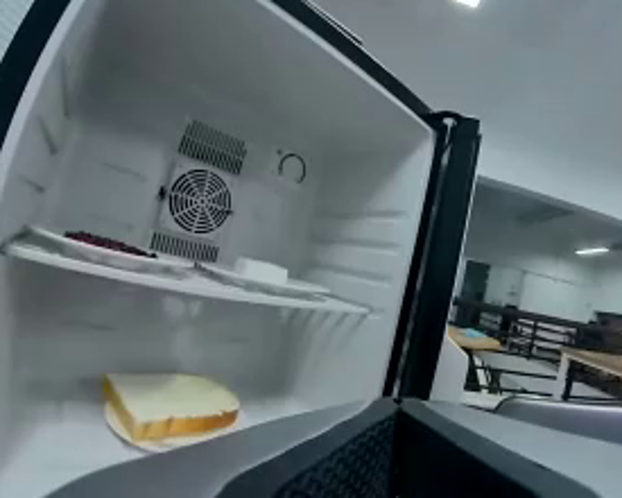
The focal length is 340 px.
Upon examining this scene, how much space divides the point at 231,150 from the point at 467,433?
46.4 centimetres

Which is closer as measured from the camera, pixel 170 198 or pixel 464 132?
pixel 464 132

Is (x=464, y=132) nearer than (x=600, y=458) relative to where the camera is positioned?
No

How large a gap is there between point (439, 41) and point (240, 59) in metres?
3.226

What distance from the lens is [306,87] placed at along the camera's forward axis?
365mm

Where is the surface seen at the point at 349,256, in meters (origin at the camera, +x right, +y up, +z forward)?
(0.052, -0.011, 0.465)

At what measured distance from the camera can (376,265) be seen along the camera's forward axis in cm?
42.3

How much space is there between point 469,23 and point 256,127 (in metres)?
3.137

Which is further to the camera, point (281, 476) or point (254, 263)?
point (254, 263)

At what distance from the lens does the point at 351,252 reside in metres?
0.465

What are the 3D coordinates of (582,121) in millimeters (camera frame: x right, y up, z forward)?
(2616, 1284, 2560)

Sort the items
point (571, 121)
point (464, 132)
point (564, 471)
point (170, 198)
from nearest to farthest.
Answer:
1. point (564, 471)
2. point (464, 132)
3. point (170, 198)
4. point (571, 121)

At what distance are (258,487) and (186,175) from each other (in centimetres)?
42.4

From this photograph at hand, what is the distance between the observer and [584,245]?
364.4 cm

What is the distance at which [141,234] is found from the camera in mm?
421

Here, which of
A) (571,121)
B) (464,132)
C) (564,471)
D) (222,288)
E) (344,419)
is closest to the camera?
(564,471)

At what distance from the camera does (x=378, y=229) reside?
1.424ft

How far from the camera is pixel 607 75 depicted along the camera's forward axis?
2258mm

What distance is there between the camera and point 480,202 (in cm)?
394.2

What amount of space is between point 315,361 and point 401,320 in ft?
0.477

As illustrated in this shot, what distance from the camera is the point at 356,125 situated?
423 millimetres

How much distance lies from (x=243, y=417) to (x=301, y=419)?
38.1 centimetres

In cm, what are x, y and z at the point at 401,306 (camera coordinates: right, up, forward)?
(10.7, -7.1, 39.8)
